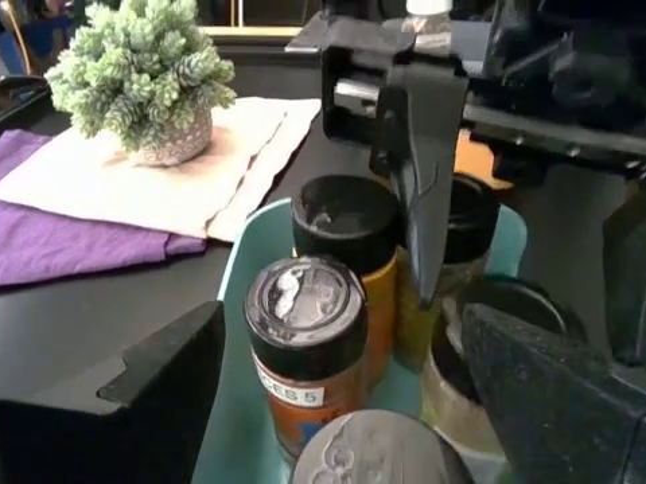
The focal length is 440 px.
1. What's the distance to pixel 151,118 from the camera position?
347 millimeters.
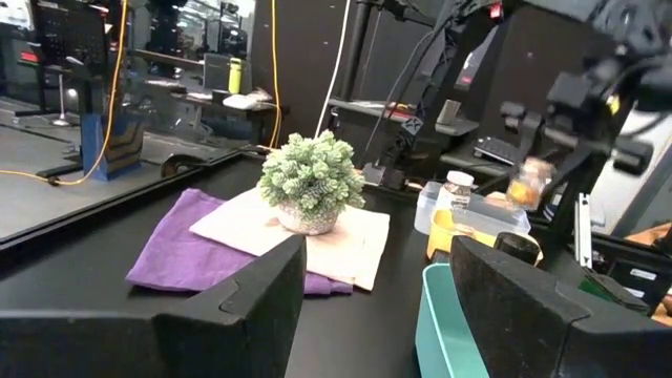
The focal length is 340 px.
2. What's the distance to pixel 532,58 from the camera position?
2048 millimeters.
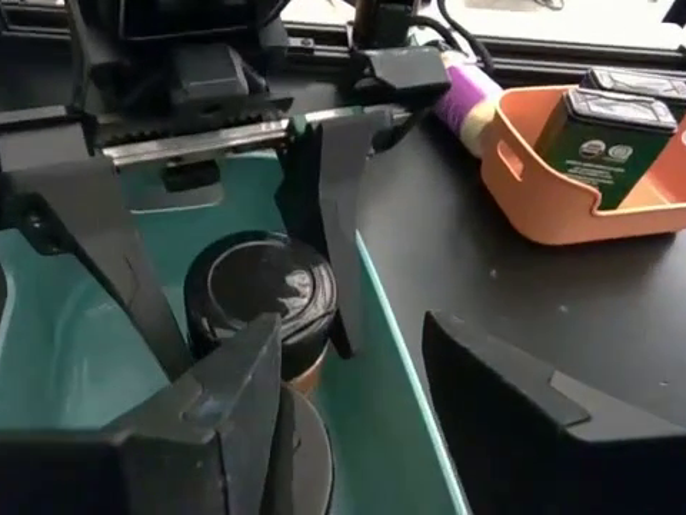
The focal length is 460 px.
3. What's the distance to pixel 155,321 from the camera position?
123 millimeters.
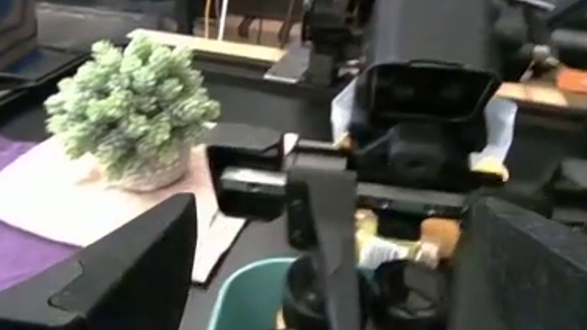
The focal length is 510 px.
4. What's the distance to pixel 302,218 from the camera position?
222 millimeters.
